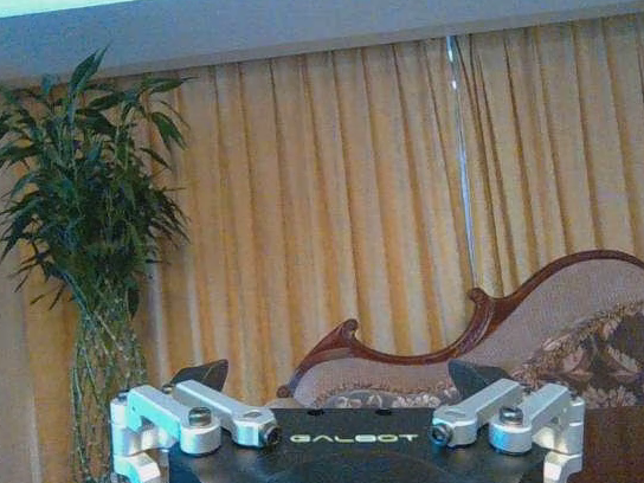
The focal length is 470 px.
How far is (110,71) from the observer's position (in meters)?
2.501

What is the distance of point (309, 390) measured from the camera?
75.18 inches

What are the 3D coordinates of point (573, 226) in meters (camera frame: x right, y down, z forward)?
(1.387, -0.080, 2.581)

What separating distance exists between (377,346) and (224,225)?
107.2 cm

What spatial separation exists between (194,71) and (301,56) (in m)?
0.608

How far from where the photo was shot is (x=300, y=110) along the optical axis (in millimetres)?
2639

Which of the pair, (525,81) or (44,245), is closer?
(44,245)

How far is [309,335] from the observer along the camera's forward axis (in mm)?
2537

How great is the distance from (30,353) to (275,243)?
1493 mm

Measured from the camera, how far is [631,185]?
257.9cm

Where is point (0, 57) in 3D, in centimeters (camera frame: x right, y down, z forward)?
(-150.7, -86.2, 218.2)

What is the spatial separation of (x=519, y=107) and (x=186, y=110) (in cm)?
186.8

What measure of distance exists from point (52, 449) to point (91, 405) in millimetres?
911

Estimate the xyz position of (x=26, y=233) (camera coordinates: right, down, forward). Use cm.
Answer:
(-119.6, -3.1, 186.0)

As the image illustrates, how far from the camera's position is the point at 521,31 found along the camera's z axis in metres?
2.676

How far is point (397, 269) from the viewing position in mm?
2557

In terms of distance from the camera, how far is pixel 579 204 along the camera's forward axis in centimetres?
258.9

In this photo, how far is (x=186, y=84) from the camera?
261.8cm

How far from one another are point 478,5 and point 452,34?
36.2 cm

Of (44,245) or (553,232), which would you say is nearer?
(44,245)

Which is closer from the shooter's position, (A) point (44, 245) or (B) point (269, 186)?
(A) point (44, 245)
